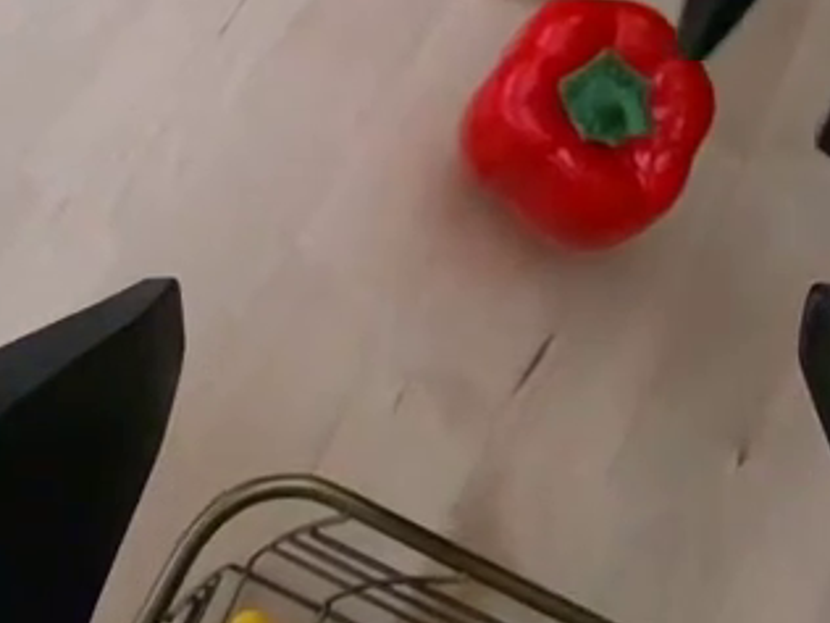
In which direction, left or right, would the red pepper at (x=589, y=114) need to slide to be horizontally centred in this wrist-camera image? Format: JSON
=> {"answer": "left"}
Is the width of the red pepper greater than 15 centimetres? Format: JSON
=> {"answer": false}
